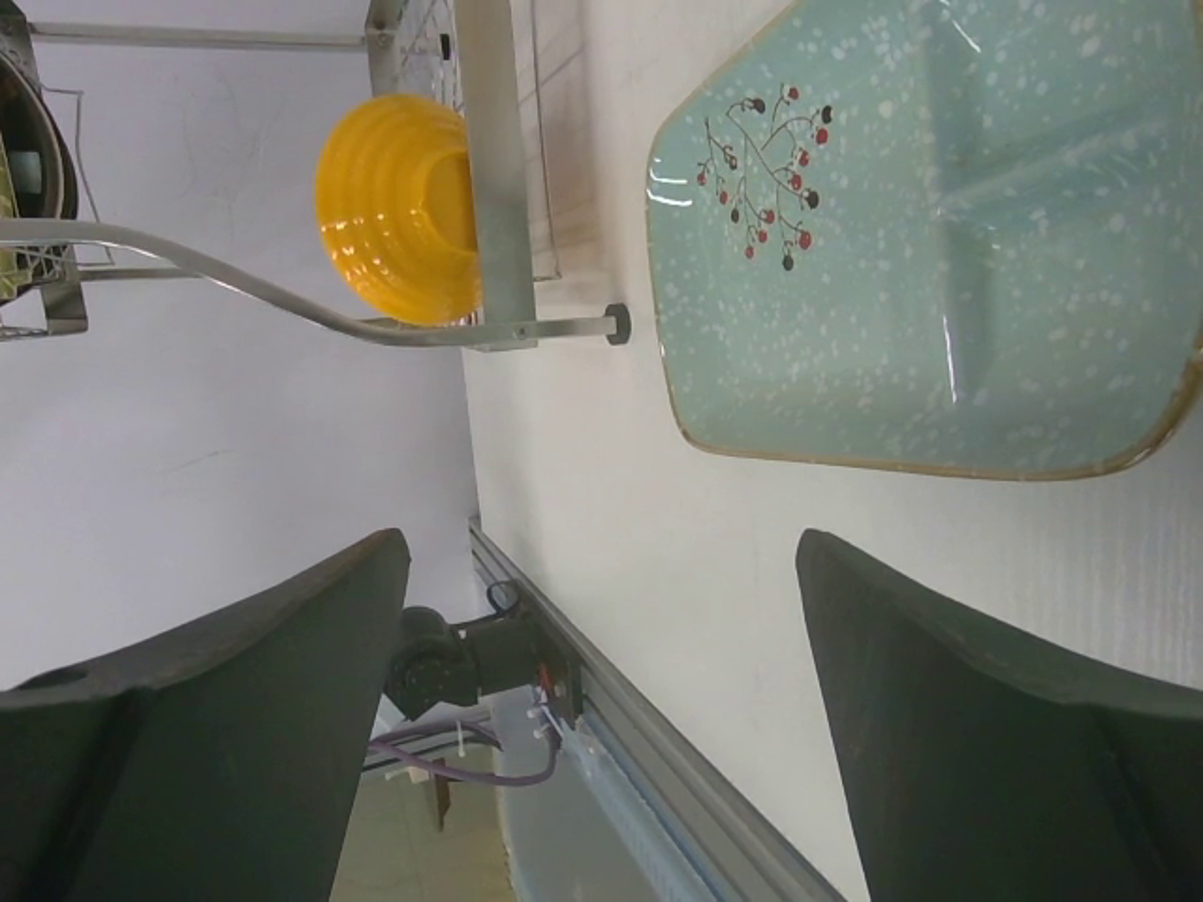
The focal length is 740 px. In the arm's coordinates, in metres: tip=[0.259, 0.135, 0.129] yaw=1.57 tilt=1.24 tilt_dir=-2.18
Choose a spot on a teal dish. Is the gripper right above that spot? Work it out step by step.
Teal dish: pixel (925, 207)
Where the gripper would land: (953, 482)
Gap right in the picture ≈ -0.032 m
Gap up in the picture ≈ 0.066 m
Picture right, in the arm's axes = (cos(yaw), sin(yaw)) = (cos(1.57), sin(1.57)) = (0.001, 1.000)
Picture up, in the arm's axes = (-sin(yaw), cos(yaw)) = (-1.000, 0.001)
Move = gap right × picture right + gap up × picture up = -0.032 × (0.001, 1.000) + 0.066 × (-1.000, 0.001) = (-0.066, -0.032) m
Target = tip + move = (0.259, 0.135) + (-0.066, -0.032) = (0.193, 0.103) m
Distance to move = √((-0.066)² + (-0.032)²) = 0.073 m
Lined up (within 0.02 m)? 0.073 ≥ 0.02, so no
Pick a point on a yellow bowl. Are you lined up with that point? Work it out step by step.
Yellow bowl: pixel (395, 183)
Where the gripper would land: (953, 482)
Gap right in the picture ≈ -0.284 m
Gap up in the picture ≈ 0.083 m
Picture right, in the arm's axes = (cos(yaw), sin(yaw)) = (cos(1.57), sin(1.57)) = (0.001, 1.000)
Picture up, in the arm's axes = (-sin(yaw), cos(yaw)) = (-1.000, 0.001)
Move = gap right × picture right + gap up × picture up = -0.284 × (0.001, 1.000) + 0.083 × (-1.000, 0.001) = (-0.083, -0.284) m
Target = tip + move = (0.259, 0.135) + (-0.083, -0.284) = (0.176, -0.149) m
Distance to move = √((-0.083)² + (-0.284)²) = 0.296 m
Lined up (within 0.02 m)? 0.296 ≥ 0.02, so no
